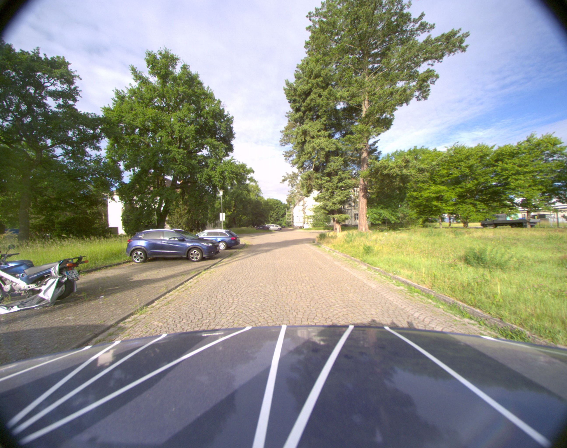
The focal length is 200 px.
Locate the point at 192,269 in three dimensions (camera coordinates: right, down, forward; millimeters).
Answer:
(-3944, 1856, 8521)

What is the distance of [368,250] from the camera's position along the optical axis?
8.11 metres

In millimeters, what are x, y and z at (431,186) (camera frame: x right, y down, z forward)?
(20498, -5542, 27800)

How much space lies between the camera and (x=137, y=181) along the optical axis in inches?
1153

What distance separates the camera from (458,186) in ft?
82.1

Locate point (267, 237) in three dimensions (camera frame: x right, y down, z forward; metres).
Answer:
(-2.25, 1.54, 26.32)

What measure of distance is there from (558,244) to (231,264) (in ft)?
50.3

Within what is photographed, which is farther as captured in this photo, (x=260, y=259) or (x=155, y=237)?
(x=155, y=237)

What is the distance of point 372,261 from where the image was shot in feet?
25.0

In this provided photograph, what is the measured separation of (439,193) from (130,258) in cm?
3117

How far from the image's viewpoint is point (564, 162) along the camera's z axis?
57.2ft

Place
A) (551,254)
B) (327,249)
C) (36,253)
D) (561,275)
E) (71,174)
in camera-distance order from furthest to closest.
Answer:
(71,174) > (327,249) > (551,254) > (36,253) > (561,275)

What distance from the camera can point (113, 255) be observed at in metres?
9.80

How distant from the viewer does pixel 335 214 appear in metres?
22.3

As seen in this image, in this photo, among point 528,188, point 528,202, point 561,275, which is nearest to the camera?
point 561,275

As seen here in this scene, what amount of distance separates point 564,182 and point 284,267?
104 ft

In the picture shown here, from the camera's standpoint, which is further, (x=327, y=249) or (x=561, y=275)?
(x=327, y=249)

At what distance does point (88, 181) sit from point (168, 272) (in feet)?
55.0

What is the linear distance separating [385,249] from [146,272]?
1069 centimetres

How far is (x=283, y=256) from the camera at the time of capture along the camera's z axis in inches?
420

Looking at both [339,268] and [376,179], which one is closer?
[339,268]

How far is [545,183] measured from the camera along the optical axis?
18824mm

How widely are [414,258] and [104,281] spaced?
35.0ft
